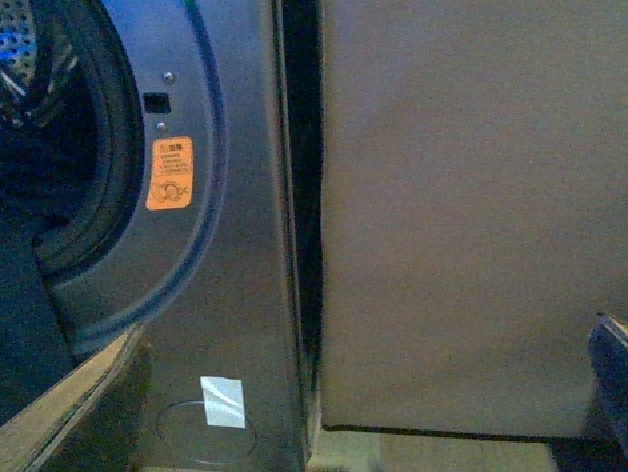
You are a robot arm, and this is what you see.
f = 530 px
**Question:** Which has the lower depth value, the spot at (236, 351) or the spot at (174, 211)?
**Answer:** The spot at (174, 211), I think.

**Question:** How far from the camera would you say the spot at (432, 36) is?
**Answer:** About 32.7 cm from the camera.

**Question:** How far does the spot at (174, 211) sit from the spot at (256, 166)?
**Answer:** Straight line: 7.8 cm.

**Question:** Depth check: which is nearer the camera, the spot at (586, 15) or the spot at (256, 166)?
**Answer:** The spot at (586, 15), it seems.

